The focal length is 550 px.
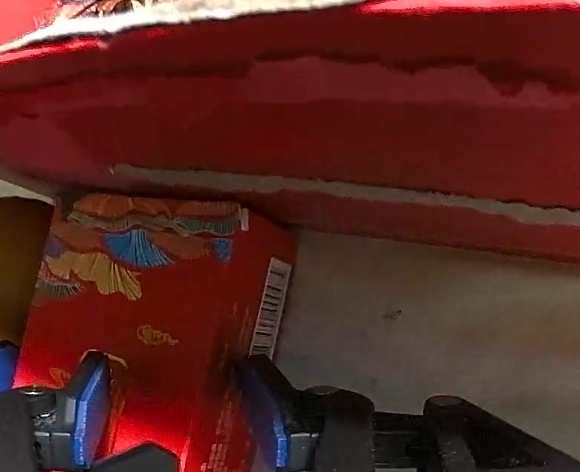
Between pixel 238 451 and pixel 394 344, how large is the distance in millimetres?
59

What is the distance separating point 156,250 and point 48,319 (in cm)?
4.9

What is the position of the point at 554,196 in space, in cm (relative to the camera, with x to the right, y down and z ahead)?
(4.9, -0.7, 9.5)

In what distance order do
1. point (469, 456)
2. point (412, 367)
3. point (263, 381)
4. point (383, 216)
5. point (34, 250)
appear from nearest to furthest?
point (469, 456)
point (263, 381)
point (383, 216)
point (412, 367)
point (34, 250)

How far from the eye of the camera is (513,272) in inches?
6.31

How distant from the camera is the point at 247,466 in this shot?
0.573 ft

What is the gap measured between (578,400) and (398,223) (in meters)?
0.077

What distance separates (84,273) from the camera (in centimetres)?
17.1

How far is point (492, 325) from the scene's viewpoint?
16.0 centimetres

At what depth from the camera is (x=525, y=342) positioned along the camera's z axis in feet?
0.506

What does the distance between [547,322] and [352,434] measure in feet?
0.317

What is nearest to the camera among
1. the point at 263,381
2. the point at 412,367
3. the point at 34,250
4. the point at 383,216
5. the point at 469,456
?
the point at 469,456

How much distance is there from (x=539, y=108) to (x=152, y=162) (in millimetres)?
91

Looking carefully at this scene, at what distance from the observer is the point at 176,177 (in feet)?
0.453

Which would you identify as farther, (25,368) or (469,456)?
(25,368)

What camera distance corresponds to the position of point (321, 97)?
7.5 centimetres

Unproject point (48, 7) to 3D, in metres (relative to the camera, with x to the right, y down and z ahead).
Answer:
(-0.111, -0.110, 0.231)

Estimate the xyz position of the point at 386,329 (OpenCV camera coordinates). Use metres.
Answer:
(0.031, 0.029, 0.174)

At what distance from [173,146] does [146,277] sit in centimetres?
6.1

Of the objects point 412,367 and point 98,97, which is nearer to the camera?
point 98,97

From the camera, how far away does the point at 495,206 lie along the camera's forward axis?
0.361 feet

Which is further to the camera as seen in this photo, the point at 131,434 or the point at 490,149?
the point at 131,434

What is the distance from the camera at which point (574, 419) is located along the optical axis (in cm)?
14.2
